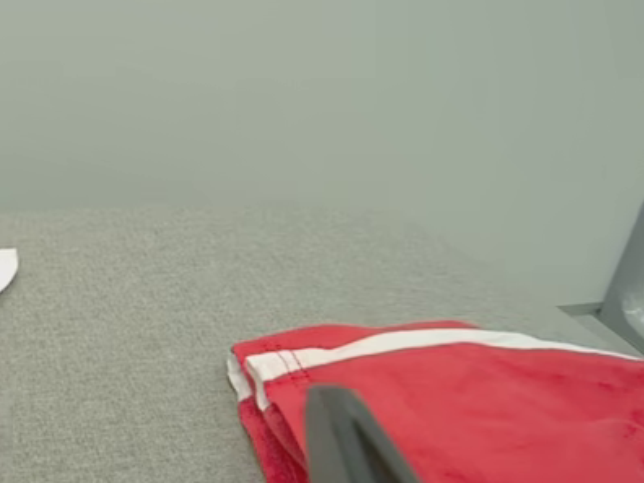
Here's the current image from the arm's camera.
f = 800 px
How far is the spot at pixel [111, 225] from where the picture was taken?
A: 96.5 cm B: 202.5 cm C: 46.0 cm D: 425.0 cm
C
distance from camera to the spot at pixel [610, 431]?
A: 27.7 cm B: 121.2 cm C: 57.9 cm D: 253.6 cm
A
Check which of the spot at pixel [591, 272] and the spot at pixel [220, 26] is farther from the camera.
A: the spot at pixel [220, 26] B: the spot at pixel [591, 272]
B
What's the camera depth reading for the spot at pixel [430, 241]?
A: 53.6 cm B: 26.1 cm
A
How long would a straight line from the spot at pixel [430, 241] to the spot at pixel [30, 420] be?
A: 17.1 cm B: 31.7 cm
B
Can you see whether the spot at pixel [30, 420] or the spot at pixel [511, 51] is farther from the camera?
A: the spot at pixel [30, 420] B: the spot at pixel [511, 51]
B
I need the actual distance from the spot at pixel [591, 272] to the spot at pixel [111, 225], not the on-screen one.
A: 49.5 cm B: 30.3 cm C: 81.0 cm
C
